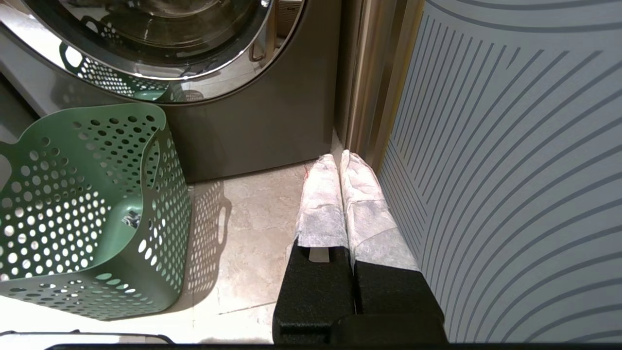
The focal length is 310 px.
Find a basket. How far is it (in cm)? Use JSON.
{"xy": [87, 219], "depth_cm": 73.6}
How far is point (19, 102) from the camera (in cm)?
66.9
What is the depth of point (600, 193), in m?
0.162
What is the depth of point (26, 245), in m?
0.581
